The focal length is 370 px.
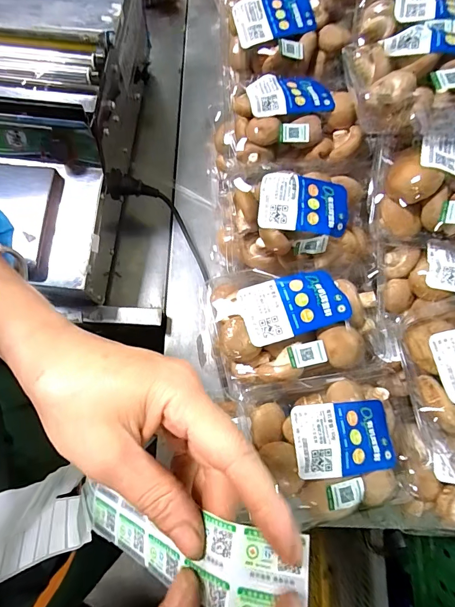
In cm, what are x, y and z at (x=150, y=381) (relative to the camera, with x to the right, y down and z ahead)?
(-3.4, 3.3, 15.6)

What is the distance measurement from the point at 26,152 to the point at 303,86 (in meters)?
0.335

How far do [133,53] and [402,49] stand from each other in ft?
1.140

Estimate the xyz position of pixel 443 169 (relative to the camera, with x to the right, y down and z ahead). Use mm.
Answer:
(197, -124, 349)

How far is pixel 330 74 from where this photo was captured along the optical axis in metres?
0.491

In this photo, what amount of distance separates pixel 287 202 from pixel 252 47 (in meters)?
0.236

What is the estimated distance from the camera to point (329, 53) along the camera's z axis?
1.553ft

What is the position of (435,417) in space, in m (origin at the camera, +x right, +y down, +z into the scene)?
(0.185, 0.101, 0.347)

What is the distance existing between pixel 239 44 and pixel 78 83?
214mm

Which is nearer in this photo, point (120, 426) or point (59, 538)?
point (120, 426)

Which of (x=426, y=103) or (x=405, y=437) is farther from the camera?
(x=405, y=437)

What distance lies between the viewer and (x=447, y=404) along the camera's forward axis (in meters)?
0.332

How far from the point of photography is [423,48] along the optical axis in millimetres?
337

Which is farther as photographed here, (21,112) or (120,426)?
(21,112)

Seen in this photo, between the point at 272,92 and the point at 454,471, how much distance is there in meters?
0.454

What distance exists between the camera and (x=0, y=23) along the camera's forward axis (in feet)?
1.244

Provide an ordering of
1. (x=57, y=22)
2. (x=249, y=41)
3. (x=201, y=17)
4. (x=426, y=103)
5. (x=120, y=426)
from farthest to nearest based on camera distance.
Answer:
(x=201, y=17) > (x=249, y=41) > (x=57, y=22) > (x=426, y=103) > (x=120, y=426)

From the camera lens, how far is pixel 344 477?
1.063 ft

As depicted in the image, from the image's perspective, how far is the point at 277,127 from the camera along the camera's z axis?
0.418m

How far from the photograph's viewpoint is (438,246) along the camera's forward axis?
0.387 m

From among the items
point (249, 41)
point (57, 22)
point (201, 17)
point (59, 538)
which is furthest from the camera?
point (201, 17)

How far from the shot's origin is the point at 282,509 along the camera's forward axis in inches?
5.67

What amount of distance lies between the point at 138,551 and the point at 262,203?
0.308 metres
